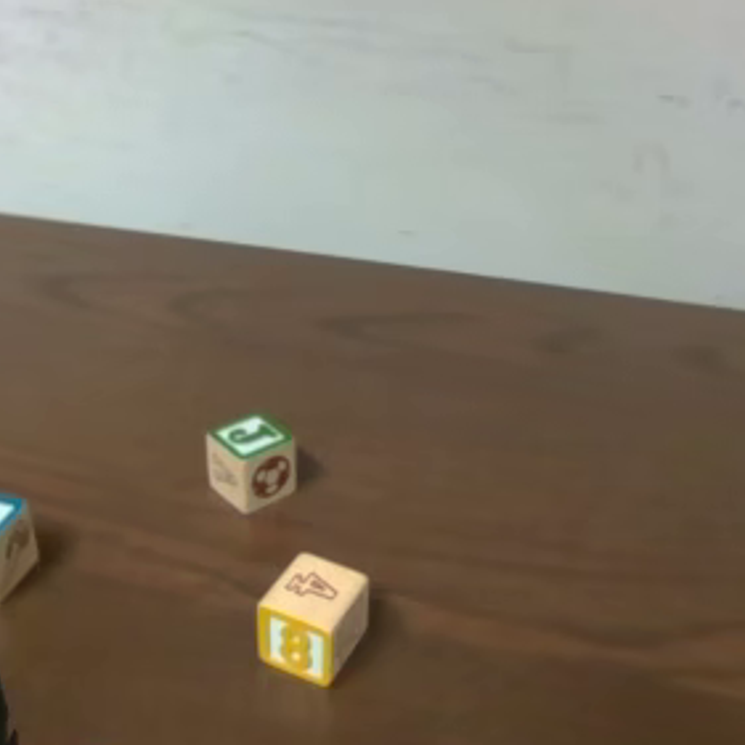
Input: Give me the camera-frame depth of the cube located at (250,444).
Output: 15.0 in
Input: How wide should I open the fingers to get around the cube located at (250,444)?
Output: 1.6 in
